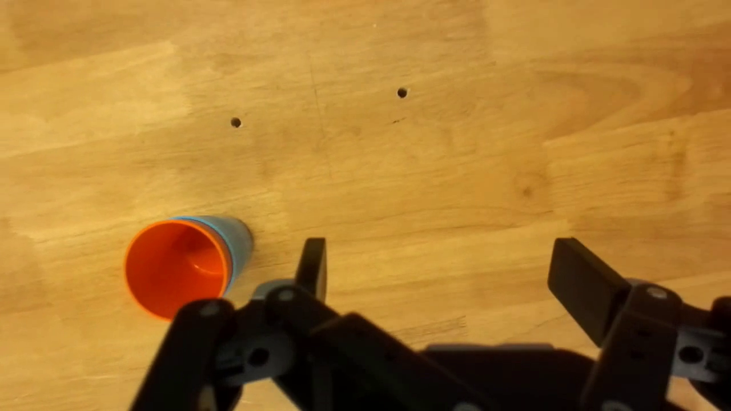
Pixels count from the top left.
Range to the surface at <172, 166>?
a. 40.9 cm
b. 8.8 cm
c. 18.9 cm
a.
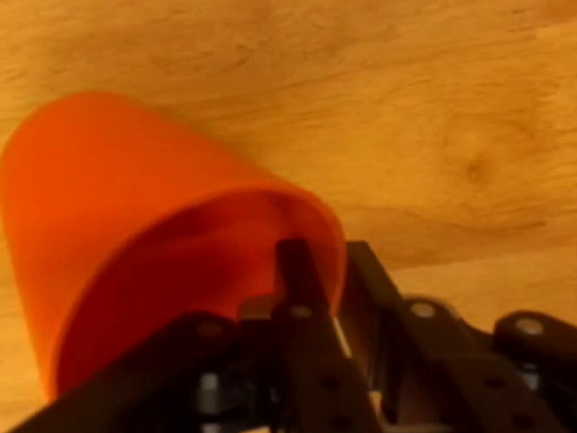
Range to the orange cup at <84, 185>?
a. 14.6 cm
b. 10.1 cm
a.
